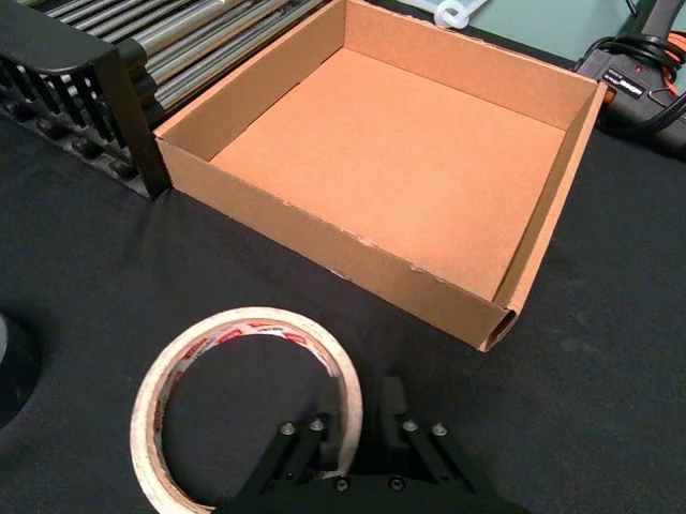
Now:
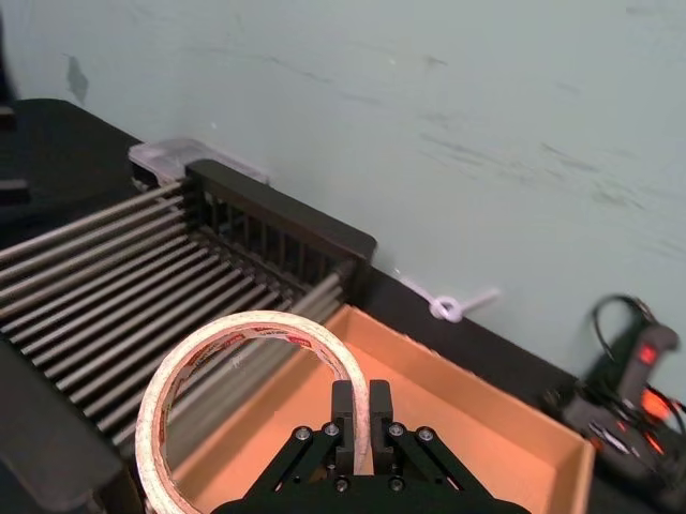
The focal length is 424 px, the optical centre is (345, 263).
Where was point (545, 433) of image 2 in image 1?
[557, 89]
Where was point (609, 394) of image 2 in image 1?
[631, 36]
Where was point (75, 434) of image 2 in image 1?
[60, 32]
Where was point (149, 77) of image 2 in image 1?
out of view
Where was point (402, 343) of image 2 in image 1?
[405, 24]
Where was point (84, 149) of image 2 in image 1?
out of view
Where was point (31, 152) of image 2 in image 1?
out of view
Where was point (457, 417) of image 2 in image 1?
[465, 99]
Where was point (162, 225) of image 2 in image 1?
out of view
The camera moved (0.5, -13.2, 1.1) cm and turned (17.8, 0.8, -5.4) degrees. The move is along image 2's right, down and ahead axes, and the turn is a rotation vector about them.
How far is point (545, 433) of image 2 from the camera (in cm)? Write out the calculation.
Same point in image 1: (557, 89)
Lens distortion: small
With the camera's turn undone = (557, 89) rotated by (-17.8, -0.8, 5.4) degrees = (544, 248)
Shift in y = 248 − 433 = -185 px
Pixels from centre = 248 − 263 = -15 px
Depth = (focal length × move down − pixels from centre × move ahead) ÷ shift = (424 × (-13.2) − (-15) × 1.1) ÷ (-185) = (-5596.8 − (-16.5)) ÷ (-185) = -5580.3 ÷ (-185) = 30.2 cm
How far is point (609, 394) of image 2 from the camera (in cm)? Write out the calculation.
Same point in image 1: (631, 36)
Lens distortion: small
With the camera's turn undone = (631, 36) rotated by (-17.8, -0.8, 5.4) degrees = (608, 210)
Shift in y = 210 − 394 = -184 px
Pixels from centre = 210 − 263 = -53 px
Depth = (focal length × move down − pixels from centre × move ahead) ÷ shift = (424 × (-13.2) − (-53) × 1.1) ÷ (-184) = (-5596.8 − (-58.3)) ÷ (-184) = -5538.5 ÷ (-184) = 30.1 cm
